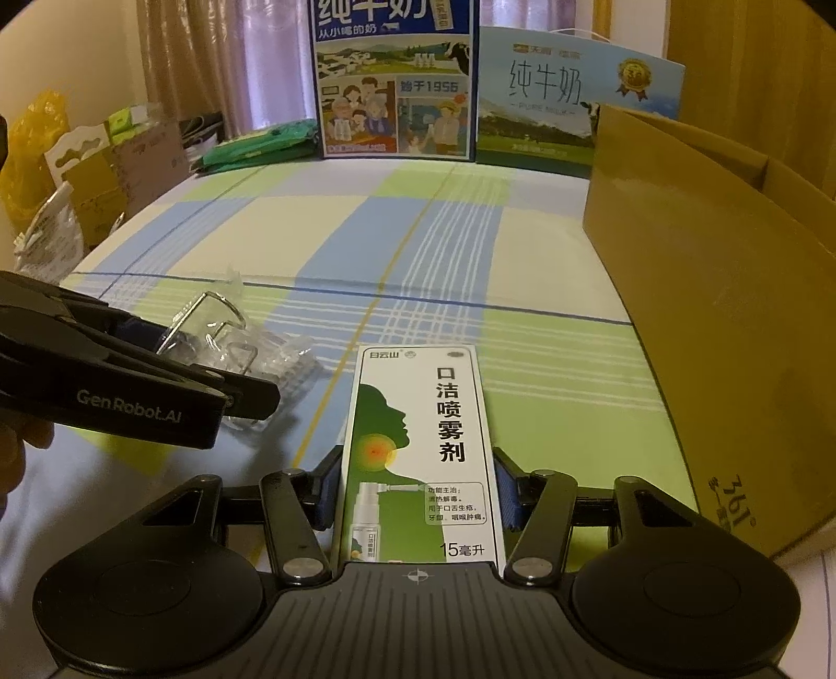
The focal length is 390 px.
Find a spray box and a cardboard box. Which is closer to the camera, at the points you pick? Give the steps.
Spray box: at (419, 498), depth ≈ 11.5 cm
Cardboard box: at (712, 241), depth ≈ 13.9 cm
Comparison: 11.5 < 13.9
Closer to the camera: spray box
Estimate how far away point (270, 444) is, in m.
0.18
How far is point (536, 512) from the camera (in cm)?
7.7
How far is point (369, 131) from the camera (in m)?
0.48
